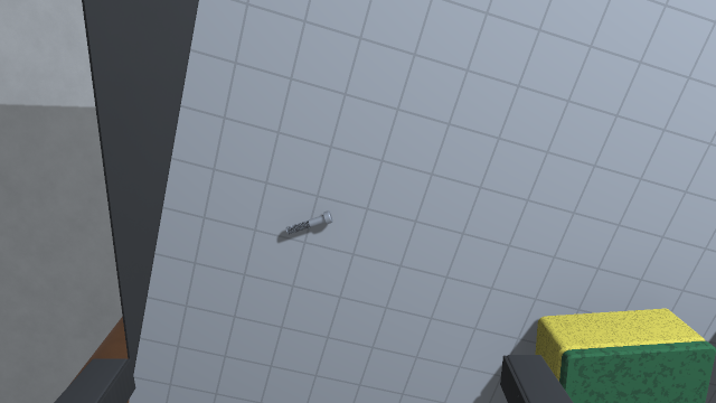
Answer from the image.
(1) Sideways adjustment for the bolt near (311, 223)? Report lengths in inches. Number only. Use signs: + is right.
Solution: -0.4
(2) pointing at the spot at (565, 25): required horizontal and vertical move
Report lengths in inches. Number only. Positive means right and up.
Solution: (4.1, 3.5)
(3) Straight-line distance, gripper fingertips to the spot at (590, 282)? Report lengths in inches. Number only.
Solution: 7.4
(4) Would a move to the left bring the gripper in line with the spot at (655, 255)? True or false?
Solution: False.
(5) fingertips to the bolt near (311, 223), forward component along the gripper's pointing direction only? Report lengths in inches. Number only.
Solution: 4.5
